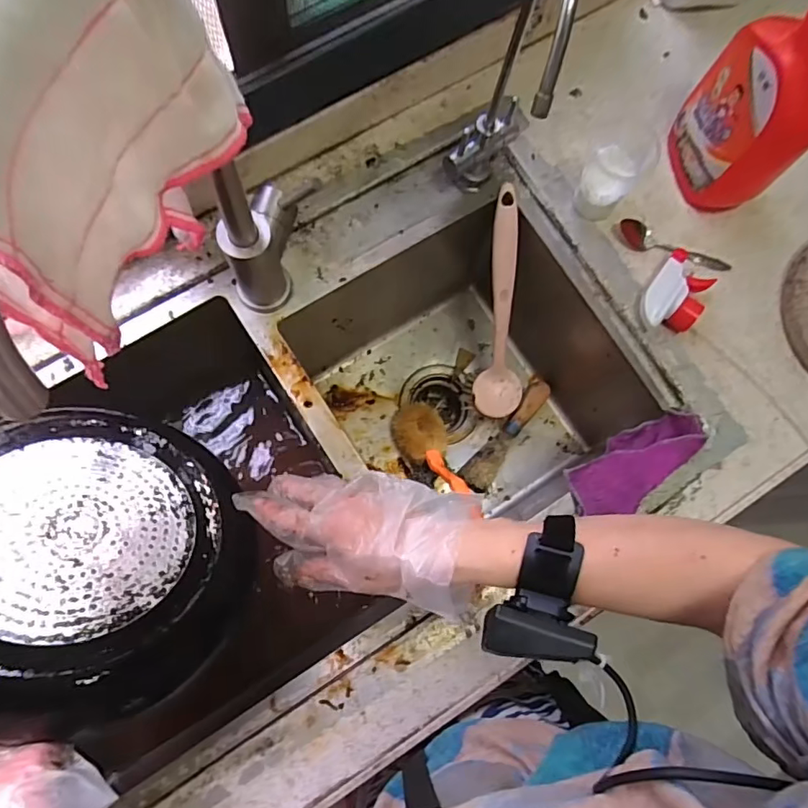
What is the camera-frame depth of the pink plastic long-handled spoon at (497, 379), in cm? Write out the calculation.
Edges: (512, 183), (484, 416)
True size across the line of sight ~ 28.7 cm
Size in the image = sqrt((512 - 484)**2 + (416 - 183)**2) = 235 px
Focal length ~ 530 px
Distance = focal length * true size / size in the image = 530 * 28.7 / 235 = 64.7 cm
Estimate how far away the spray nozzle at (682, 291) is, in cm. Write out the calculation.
Edges: (691, 254), (644, 320)
True size across the line of sight ~ 8.6 cm
Size in the image = sqrt((691 - 644)**2 + (320 - 254)**2) = 81 px
Distance = focal length * true size / size in the image = 530 * 8.6 / 81 = 56.3 cm
